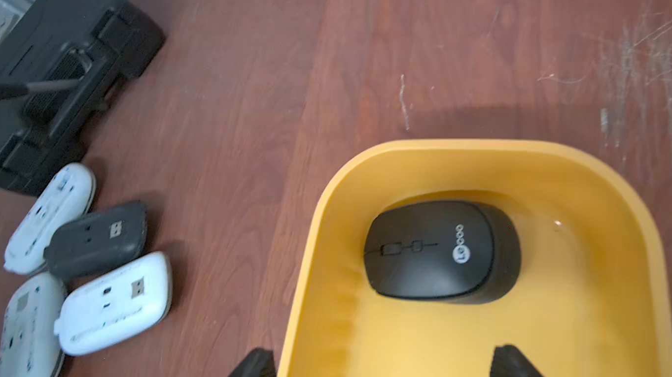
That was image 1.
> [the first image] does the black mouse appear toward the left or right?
Right
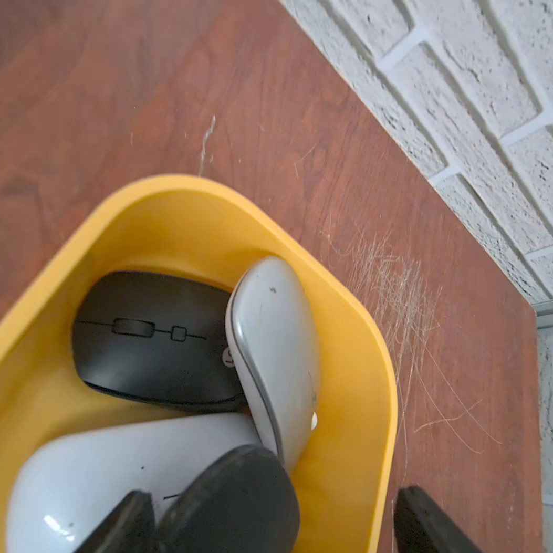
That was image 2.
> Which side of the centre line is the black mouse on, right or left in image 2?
Left
